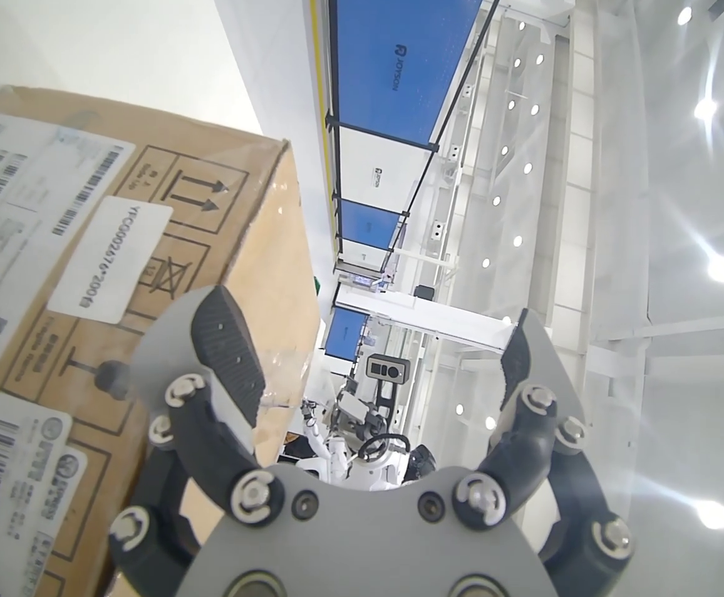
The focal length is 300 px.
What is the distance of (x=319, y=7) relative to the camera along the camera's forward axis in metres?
1.96

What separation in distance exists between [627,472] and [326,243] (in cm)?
511.6

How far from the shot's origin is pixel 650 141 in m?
3.74

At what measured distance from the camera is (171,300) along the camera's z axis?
10.1 centimetres

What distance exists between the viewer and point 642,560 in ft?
9.66

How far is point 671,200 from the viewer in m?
3.40

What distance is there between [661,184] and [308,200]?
178.16 inches

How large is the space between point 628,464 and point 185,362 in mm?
5182

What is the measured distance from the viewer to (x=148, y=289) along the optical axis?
0.334 ft

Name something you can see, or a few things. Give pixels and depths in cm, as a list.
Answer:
- black two-arrows-up sign [200,192]: 11.5 cm
- blue wall panel [422,41]: 199.5 cm
- brown cardboard box [278,245]: 15.1 cm
- black logo [399,68]: 223.3 cm

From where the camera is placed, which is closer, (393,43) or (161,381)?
(161,381)

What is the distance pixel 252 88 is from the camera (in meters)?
1.54

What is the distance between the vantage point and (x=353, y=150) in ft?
10.53

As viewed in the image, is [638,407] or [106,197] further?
[638,407]

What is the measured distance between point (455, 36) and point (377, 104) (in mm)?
843

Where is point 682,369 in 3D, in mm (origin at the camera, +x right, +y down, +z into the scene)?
(3617, 814, 3053)

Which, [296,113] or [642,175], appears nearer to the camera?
[296,113]

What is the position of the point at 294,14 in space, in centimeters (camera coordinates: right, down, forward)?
(-41.1, -170.5, 169.2)
